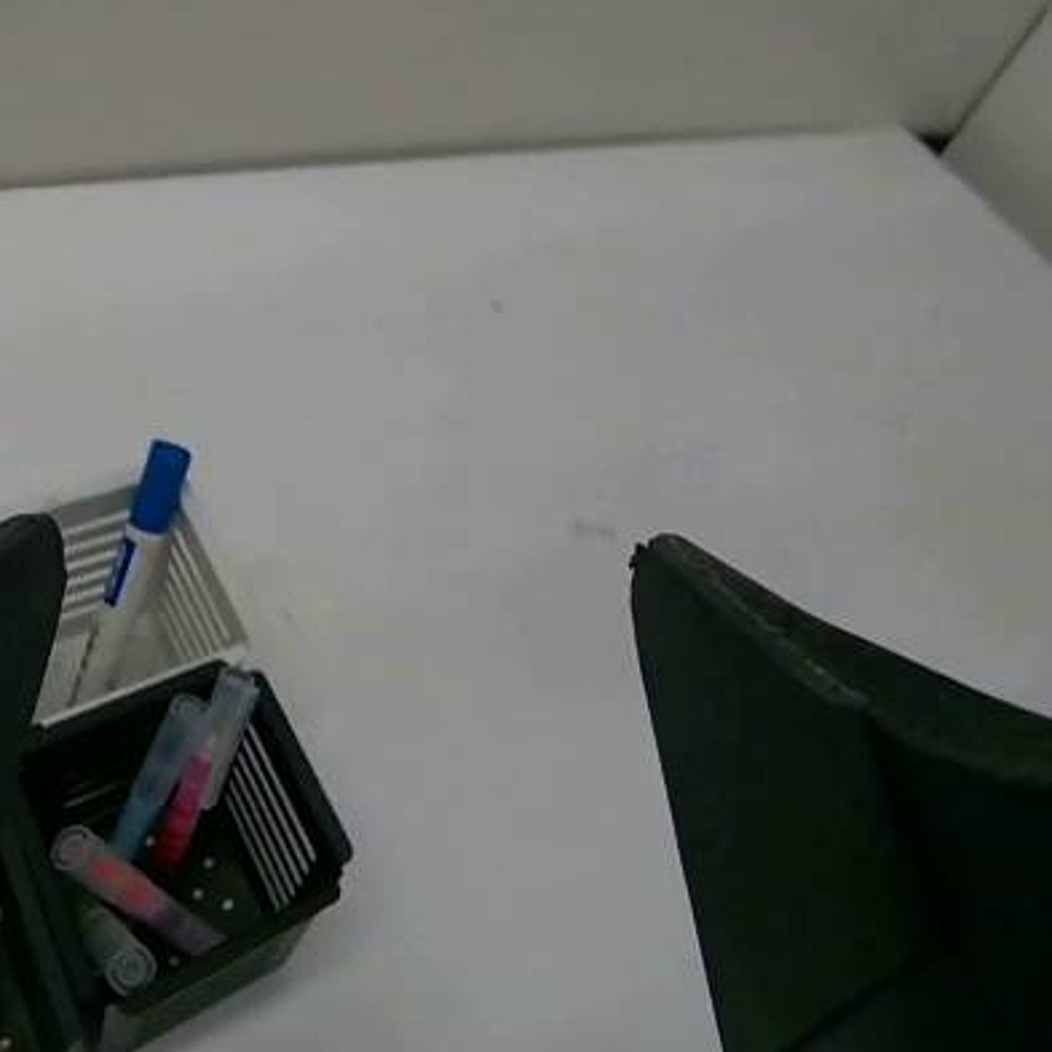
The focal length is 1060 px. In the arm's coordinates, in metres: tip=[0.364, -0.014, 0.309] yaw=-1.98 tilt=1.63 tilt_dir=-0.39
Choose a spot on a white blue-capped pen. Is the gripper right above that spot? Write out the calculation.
White blue-capped pen: at (143, 531)
Spot straight below the gripper: (206, 954)
Error right in the image ≈ -0.039 m
Error up in the image ≈ 0.138 m
Image right, in the arm's axes = (cos(yaw), sin(yaw)) = (cos(-1.98), sin(-1.98)) = (-0.398, -0.917)
Image up, in the arm's axes = (-sin(yaw), cos(yaw)) = (0.917, -0.398)
Move = error right × image right + error up × image up = -0.039 × (-0.398, -0.917) + 0.138 × (0.917, -0.398) = (0.142, -0.019) m
Target = tip + move = (0.364, -0.014) + (0.142, -0.019) = (0.506, -0.033) m
Distance to move = √(0.142² + (-0.019)²) = 0.143 m
Lined up (within 0.02 m)? 0.143 ≥ 0.02, so no
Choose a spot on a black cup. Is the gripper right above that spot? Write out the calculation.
Black cup: at (290, 836)
Spot straight below the gripper: (206, 954)
Error right in the image ≈ 0.025 m
Error up in the image ≈ 0.047 m
Image right, in the arm's axes = (cos(yaw), sin(yaw)) = (cos(-1.98), sin(-1.98)) = (-0.398, -0.917)
Image up, in the arm's axes = (-sin(yaw), cos(yaw)) = (0.917, -0.398)
Move = error right × image right + error up × image up = 0.025 × (-0.398, -0.917) + 0.047 × (0.917, -0.398) = (0.033, -0.042) m
Target = tip + move = (0.364, -0.014) + (0.033, -0.042) = (0.397, -0.056) m
Distance to move = √(0.033² + (-0.042)²) = 0.053 m
Lined up (within 0.02 m)? 0.053 ≥ 0.02, so no
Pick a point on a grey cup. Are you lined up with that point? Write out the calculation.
Grey cup: at (191, 571)
Spot straight below the gripper: (206, 954)
Error right in the image ≈ -0.020 m
Error up in the image ≈ 0.136 m
Image right, in the arm's axes = (cos(yaw), sin(yaw)) = (cos(-1.98), sin(-1.98)) = (-0.398, -0.917)
Image up, in the arm's axes = (-sin(yaw), cos(yaw)) = (0.917, -0.398)
Move = error right × image right + error up × image up = -0.020 × (-0.398, -0.917) + 0.136 × (0.917, -0.398) = (0.133, -0.036) m
Target = tip + move = (0.364, -0.014) + (0.133, -0.036) = (0.497, -0.050) m
Distance to move = √(0.133² + (-0.036)²) = 0.138 m
Lined up (within 0.02 m)? 0.138 ≥ 0.02, so no
